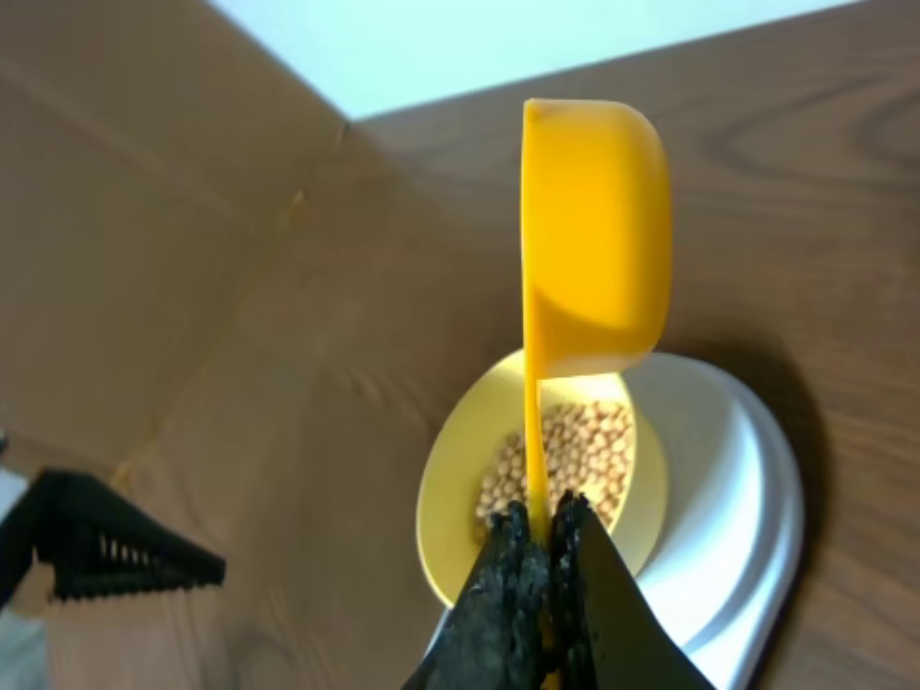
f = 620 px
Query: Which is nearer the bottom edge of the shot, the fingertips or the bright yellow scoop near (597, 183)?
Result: The fingertips are closer to the bottom edge than the bright yellow scoop near (597, 183).
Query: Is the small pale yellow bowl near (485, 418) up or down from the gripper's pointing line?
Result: In the gripper's frame, the vertical direction toward the small pale yellow bowl near (485, 418) is down.
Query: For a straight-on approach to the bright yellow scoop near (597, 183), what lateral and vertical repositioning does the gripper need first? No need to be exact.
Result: Depth aside, aligning with the bright yellow scoop near (597, 183) needs a move of 13mm to the right and 50mm up.
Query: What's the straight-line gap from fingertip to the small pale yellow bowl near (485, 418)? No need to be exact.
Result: Measured at the fingertips, my distance to the small pale yellow bowl near (485, 418) is 204mm.
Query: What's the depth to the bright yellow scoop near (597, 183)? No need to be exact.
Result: In this image, the depth of the bright yellow scoop near (597, 183) is roughly 117mm.
